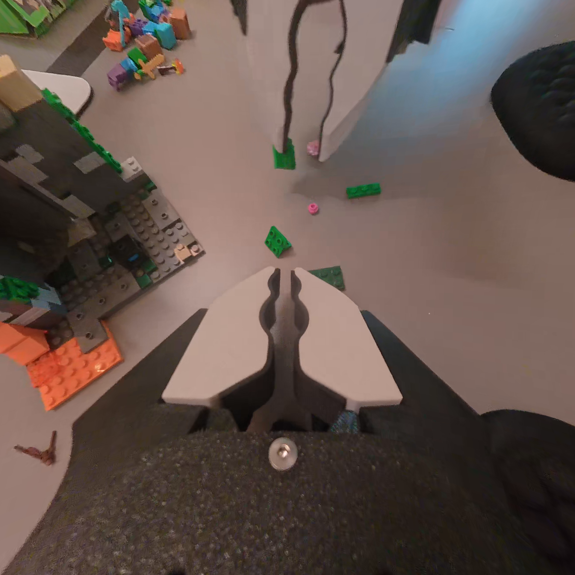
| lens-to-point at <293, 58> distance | 12 centimetres |
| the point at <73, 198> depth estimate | 17 centimetres |
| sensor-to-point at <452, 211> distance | 17 centimetres |
